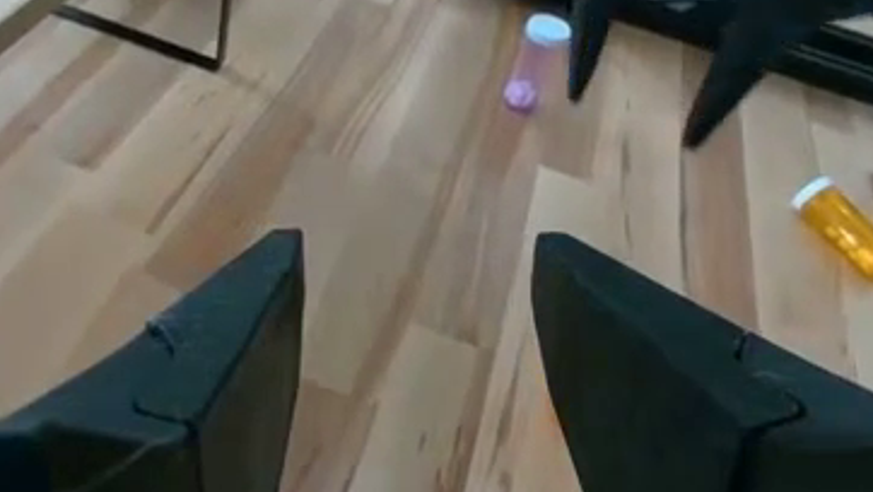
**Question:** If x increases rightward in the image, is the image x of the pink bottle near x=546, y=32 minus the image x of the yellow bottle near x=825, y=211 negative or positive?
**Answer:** negative

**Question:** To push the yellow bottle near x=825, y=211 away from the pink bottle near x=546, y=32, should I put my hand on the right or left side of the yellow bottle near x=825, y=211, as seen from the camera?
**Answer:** left

